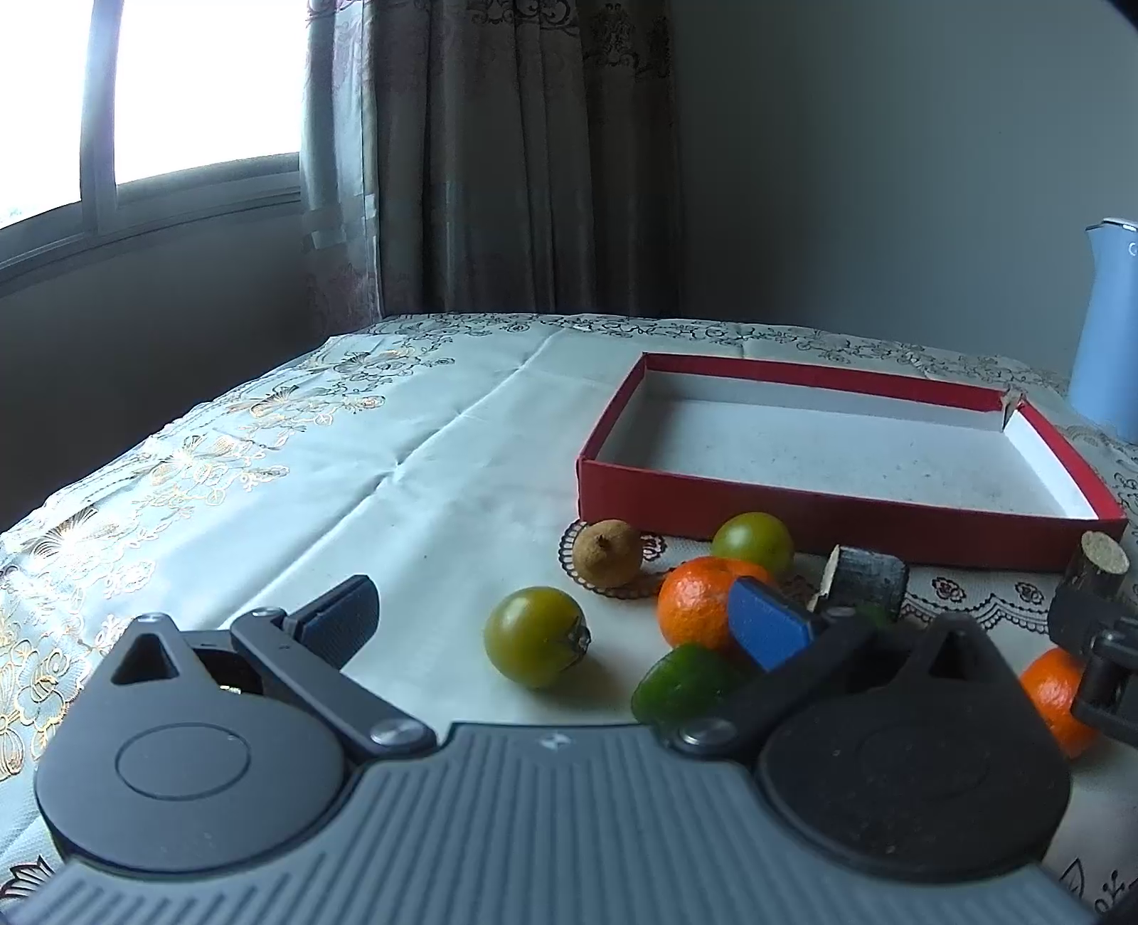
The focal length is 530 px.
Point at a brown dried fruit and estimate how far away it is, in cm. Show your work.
Position in the image: (609, 553)
Edges: (572, 555), (644, 555)
Size in pixels = 644 - 572 = 72 px
Actual size ≈ 2.9 cm
Distance = focal length · actual size / size in pixels = 530 · 2.9 / 72 = 21.3 cm
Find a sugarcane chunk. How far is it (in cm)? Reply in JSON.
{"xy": [865, 577], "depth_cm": 16.3}
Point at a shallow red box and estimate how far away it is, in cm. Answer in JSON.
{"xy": [819, 524], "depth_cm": 21.2}
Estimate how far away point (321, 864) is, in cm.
3.7
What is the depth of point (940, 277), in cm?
89.0
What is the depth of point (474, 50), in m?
0.696
